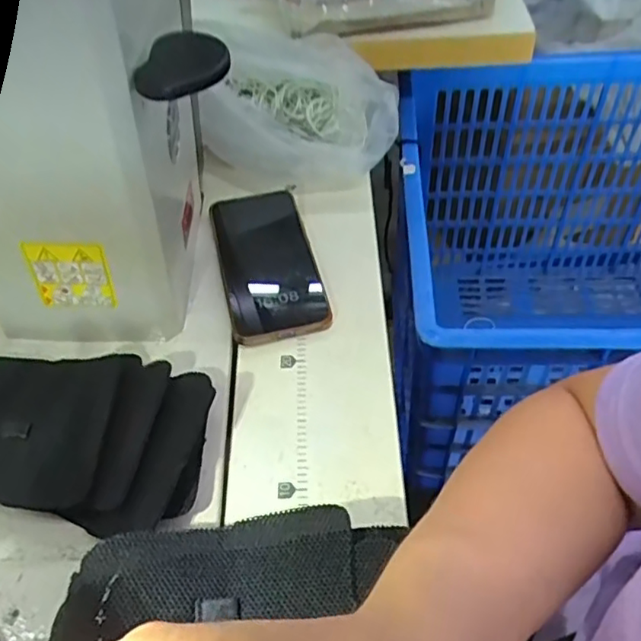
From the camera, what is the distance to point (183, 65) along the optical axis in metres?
0.309

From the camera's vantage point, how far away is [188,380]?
41.8 cm

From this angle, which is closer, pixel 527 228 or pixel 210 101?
pixel 210 101

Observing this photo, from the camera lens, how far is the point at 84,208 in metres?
0.350

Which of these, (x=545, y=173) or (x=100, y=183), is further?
(x=545, y=173)

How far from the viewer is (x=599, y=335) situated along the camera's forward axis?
0.507 meters

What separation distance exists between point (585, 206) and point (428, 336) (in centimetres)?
57.9

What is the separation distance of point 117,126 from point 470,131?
0.612m

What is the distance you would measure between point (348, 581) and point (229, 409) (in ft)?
0.530

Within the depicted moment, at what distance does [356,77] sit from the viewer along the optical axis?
57.2 cm

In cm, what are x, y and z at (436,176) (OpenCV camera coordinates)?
(17.1, -21.2, 90.0)

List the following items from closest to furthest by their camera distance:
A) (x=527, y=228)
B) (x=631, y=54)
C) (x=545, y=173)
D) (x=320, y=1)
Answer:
(x=320, y=1) < (x=631, y=54) < (x=545, y=173) < (x=527, y=228)

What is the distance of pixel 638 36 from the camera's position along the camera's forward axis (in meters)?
1.008

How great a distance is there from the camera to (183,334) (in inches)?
17.85

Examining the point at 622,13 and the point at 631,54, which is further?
the point at 622,13

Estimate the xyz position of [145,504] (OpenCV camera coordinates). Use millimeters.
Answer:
(-102, 107, 356)

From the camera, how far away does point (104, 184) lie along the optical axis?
0.337 metres

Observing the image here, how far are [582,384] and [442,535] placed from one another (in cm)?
14.7

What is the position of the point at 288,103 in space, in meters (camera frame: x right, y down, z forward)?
(-0.031, -0.206, 0.577)

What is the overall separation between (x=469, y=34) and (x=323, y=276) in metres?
0.368

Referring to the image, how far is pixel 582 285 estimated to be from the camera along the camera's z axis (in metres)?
1.040

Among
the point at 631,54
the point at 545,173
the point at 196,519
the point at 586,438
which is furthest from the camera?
the point at 545,173

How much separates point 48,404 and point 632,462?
340 millimetres
